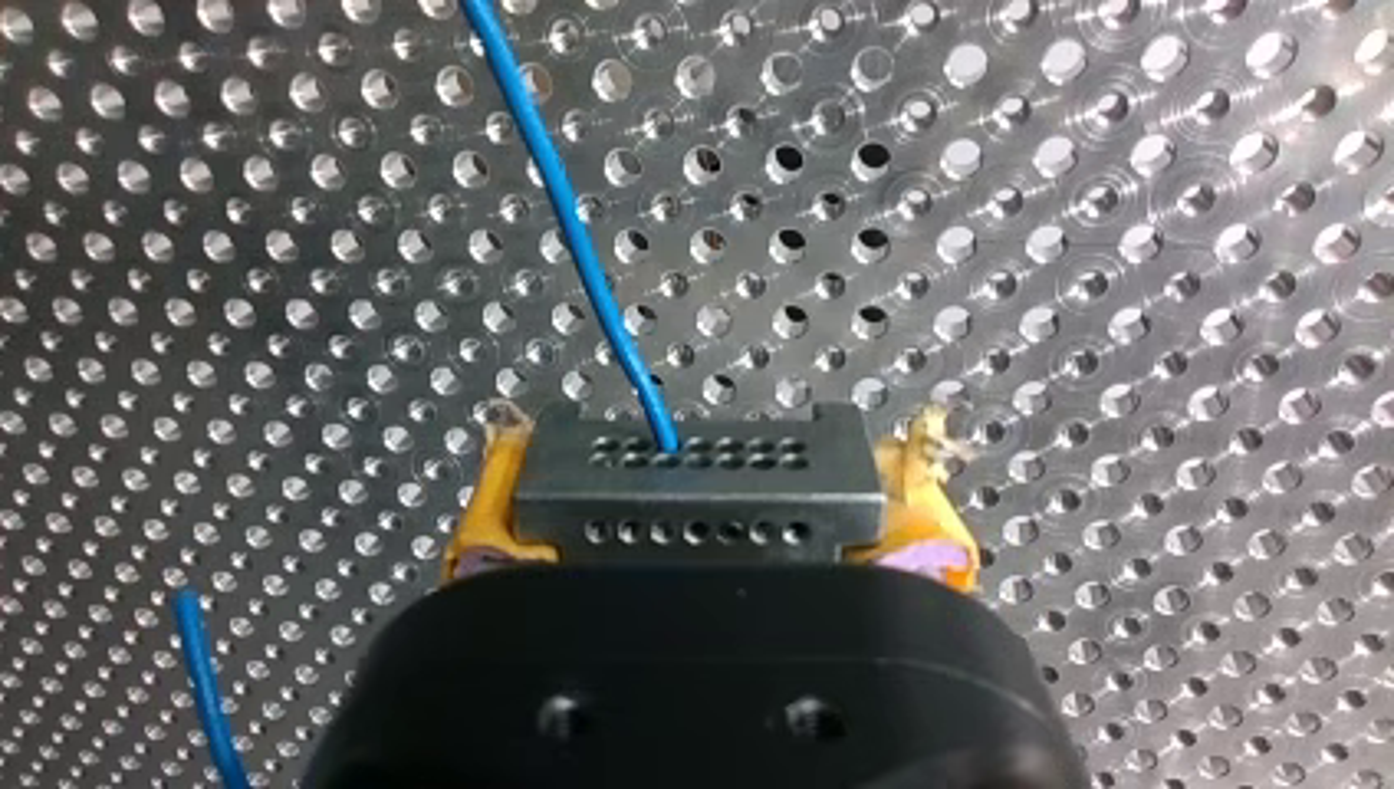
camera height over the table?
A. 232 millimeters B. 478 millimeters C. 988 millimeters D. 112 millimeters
A
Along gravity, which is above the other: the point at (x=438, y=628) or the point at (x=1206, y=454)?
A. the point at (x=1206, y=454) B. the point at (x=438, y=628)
B
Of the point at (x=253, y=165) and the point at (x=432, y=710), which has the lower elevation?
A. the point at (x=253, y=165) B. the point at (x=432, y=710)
A
